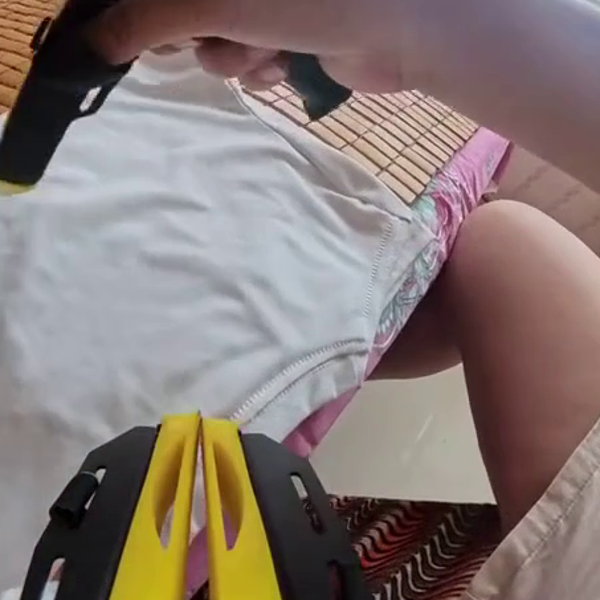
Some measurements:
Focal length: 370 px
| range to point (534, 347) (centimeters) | 28.3 |
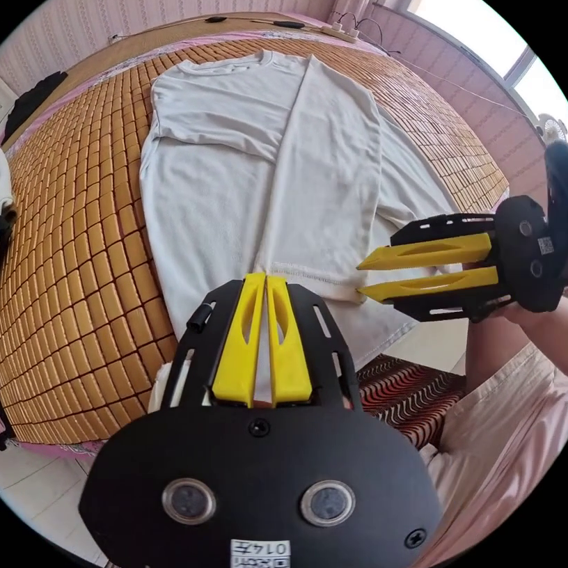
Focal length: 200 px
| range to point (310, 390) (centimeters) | 6.4 |
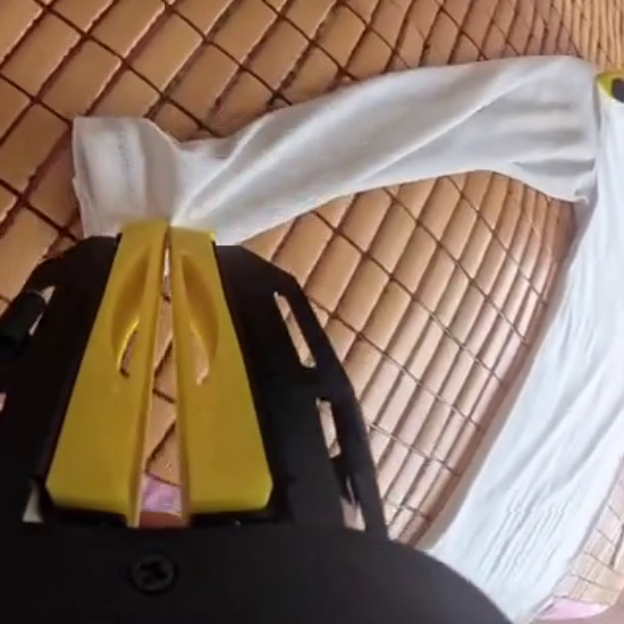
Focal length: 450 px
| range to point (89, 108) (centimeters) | 16.9 |
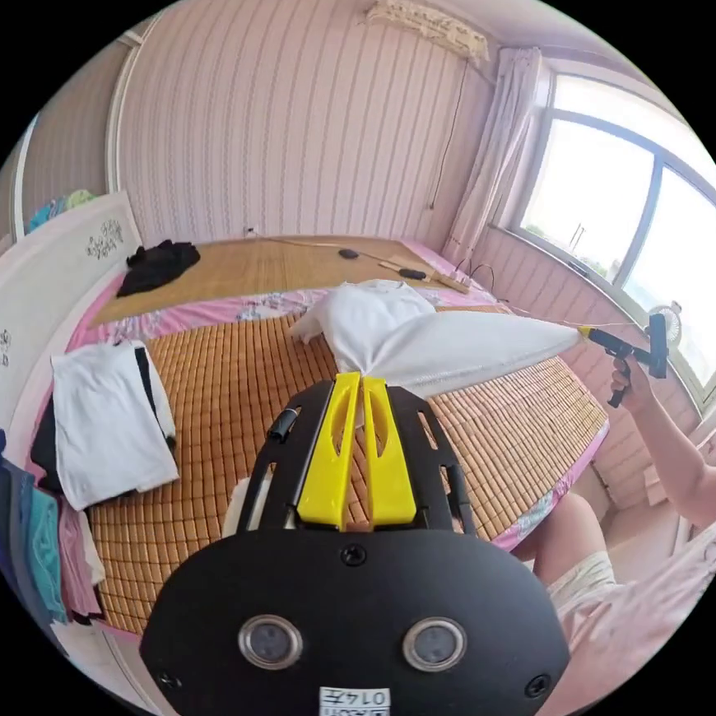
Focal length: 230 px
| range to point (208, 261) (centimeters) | 110.8 |
